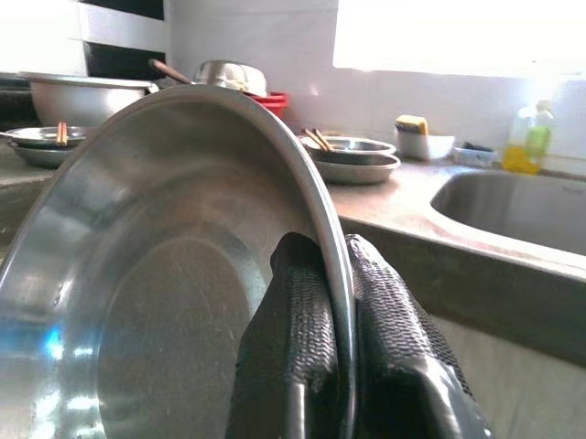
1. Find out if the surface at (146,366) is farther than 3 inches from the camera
yes
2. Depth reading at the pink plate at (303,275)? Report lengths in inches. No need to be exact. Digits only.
no pink plate in this image
